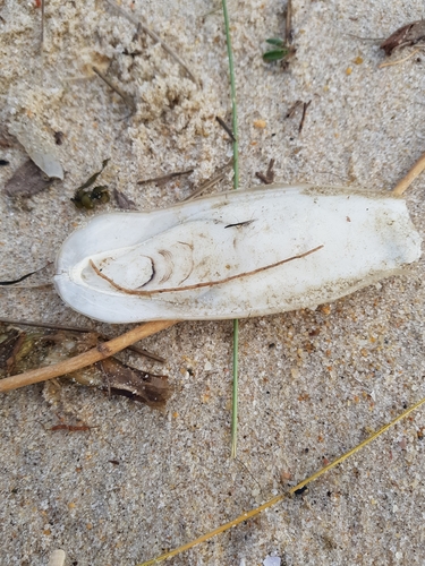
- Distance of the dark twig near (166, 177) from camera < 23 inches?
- yep
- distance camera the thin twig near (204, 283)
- Its depth is about 8.3 inches.
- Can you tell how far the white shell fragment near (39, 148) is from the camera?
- Roughly 9.1 inches from the viewpoint.
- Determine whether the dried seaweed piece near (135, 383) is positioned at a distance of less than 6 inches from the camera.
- nope
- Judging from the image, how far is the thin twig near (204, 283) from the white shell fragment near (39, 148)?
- I'd say 3.0 inches.
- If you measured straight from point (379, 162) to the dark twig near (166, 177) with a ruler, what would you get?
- roughly 2.9 inches
